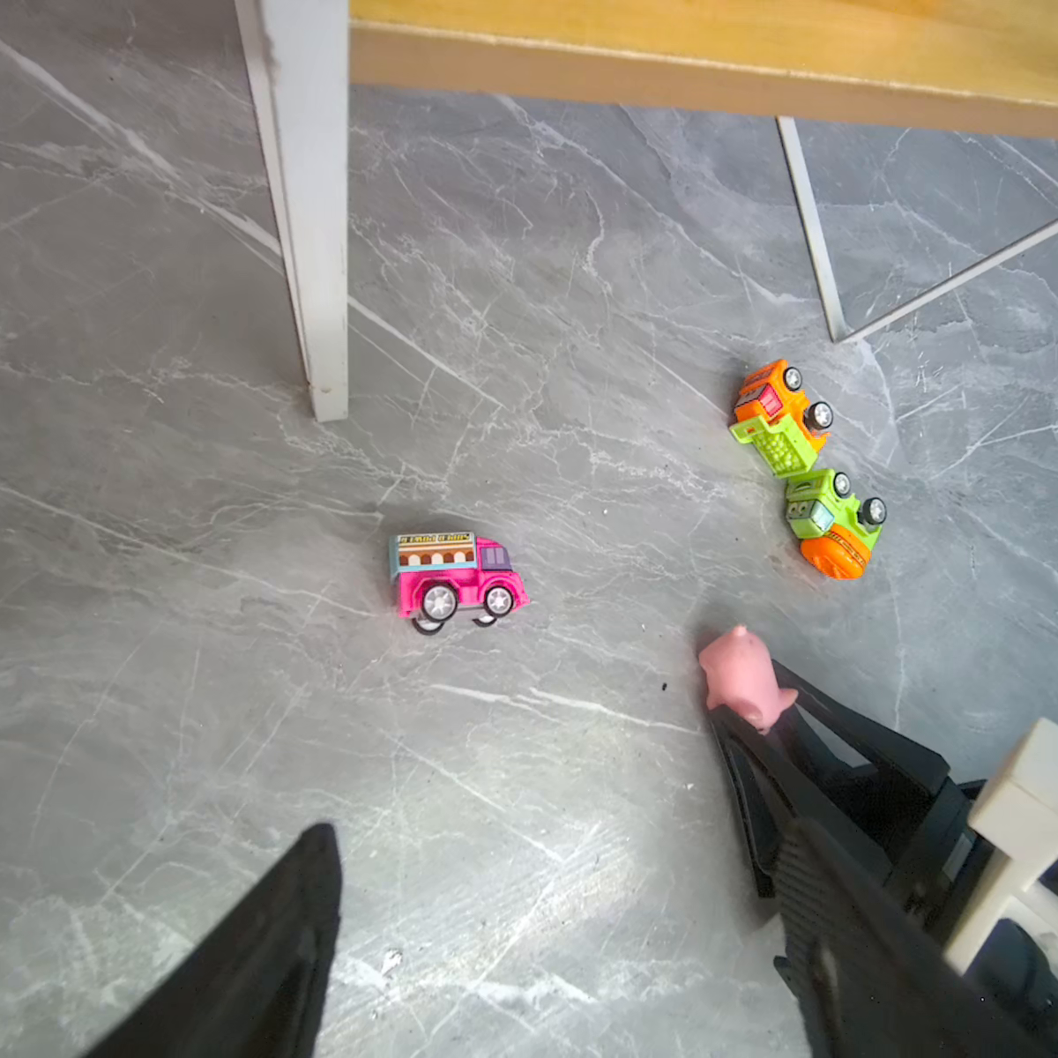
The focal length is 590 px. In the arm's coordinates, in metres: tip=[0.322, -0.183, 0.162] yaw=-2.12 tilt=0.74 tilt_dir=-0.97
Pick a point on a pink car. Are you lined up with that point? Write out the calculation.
Pink car: at (454, 570)
Where the gripper would land if lowered vertically: (422, 735)
Offset right in the image ≈ 0.005 m
Offset up in the image ≈ 0.057 m
Image right, in the arm's axes = (cos(yaw), sin(yaw)) = (cos(-2.12), sin(-2.12)) = (-0.522, -0.853)
Image up, in the arm's axes = (-sin(yaw), cos(yaw)) = (0.853, -0.522)
Move = offset right · image right + offset up · image up = 0.005 · (-0.522, -0.853) + 0.057 · (0.853, -0.522) = (0.046, -0.034) m
Goal = tip + move = (0.322, -0.183) + (0.046, -0.034) = (0.368, -0.217) m
Length of the move = √(0.046² + (-0.034)²) = 0.057 m
Lined up (within 0.02 m)? 0.057 ≥ 0.02, so no
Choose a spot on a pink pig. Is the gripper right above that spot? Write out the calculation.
Pink pig: at (736, 663)
Where the gripper would land if lowered vertically: (422, 735)
Offset right in the image ≈ 0.130 m
Offset up in the image ≈ 0.025 m
Image right, in the arm's axes = (cos(yaw), sin(yaw)) = (cos(-2.12), sin(-2.12)) = (-0.522, -0.853)
Image up, in the arm's axes = (-sin(yaw), cos(yaw)) = (0.853, -0.522)
Move = offset right · image right + offset up · image up = 0.130 · (-0.522, -0.853) + 0.025 · (0.853, -0.522) = (-0.047, -0.124) m
Goal = tip + move = (0.322, -0.183) + (-0.047, -0.124) = (0.275, -0.307) m
Length of the move = √((-0.047)² + (-0.124)²) = 0.133 m
Lined up (within 0.02 m)? 0.133 ≥ 0.02, so no
